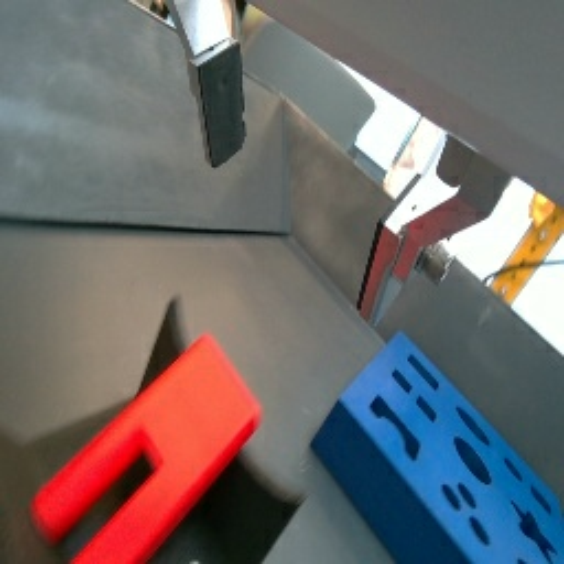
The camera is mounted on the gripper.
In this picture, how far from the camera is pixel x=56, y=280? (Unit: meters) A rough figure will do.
0.28 meters
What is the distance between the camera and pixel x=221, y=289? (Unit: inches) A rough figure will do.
16 inches
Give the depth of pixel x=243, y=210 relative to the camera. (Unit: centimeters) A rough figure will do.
54 centimeters
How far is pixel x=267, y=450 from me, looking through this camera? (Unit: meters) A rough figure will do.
0.29 meters
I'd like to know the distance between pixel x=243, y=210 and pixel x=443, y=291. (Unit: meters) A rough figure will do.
0.33 meters
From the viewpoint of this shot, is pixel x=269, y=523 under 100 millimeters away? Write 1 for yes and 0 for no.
0
